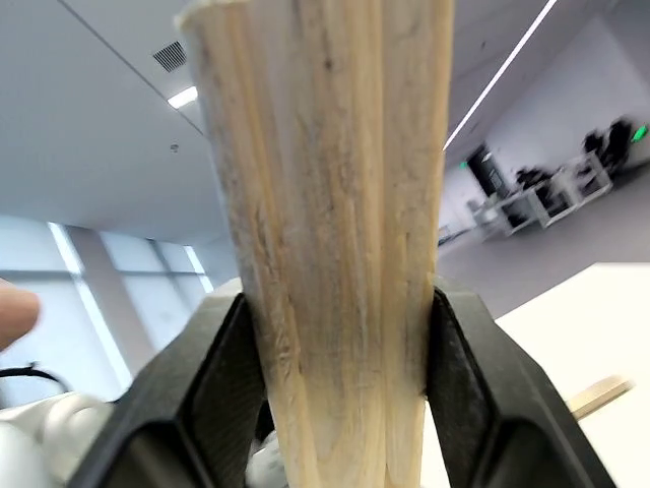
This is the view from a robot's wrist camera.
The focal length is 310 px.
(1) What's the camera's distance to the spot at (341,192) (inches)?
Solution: 2.4in
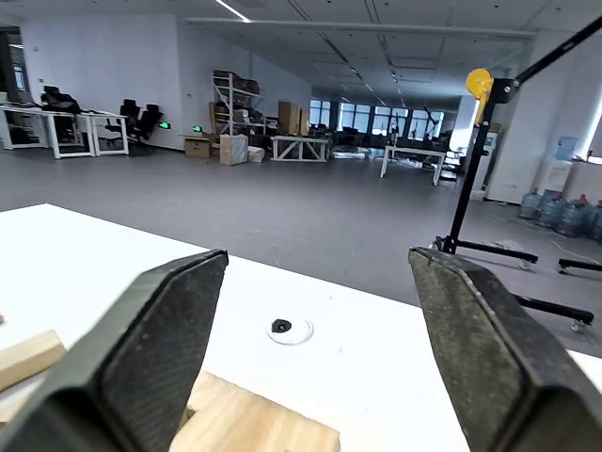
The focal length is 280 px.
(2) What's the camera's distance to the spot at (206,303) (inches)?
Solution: 3.3in
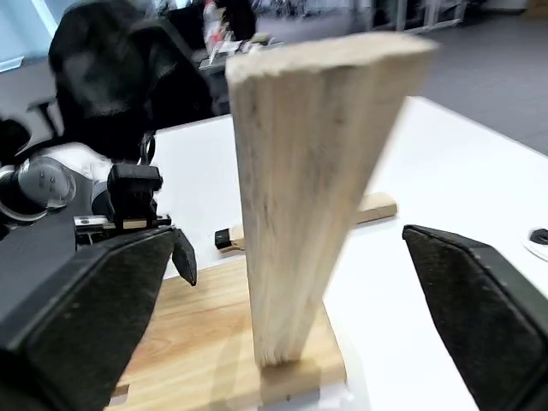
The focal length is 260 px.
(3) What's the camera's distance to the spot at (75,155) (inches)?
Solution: 13.6in
